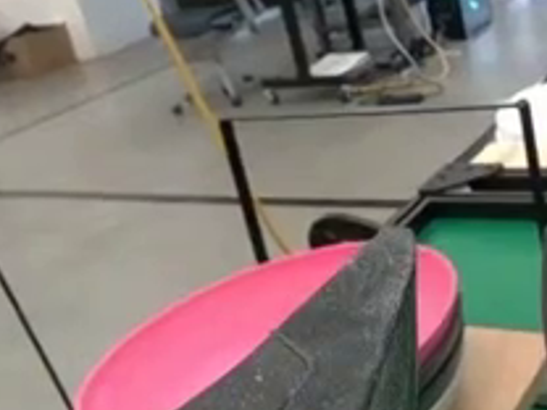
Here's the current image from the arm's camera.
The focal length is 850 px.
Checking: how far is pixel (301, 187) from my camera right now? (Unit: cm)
329.4
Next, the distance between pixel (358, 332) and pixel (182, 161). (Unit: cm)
397.0
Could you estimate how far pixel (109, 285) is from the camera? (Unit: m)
2.932
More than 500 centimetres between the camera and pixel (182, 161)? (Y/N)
N.
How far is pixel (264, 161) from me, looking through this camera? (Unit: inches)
146.5
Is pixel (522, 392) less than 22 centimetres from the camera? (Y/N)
N.
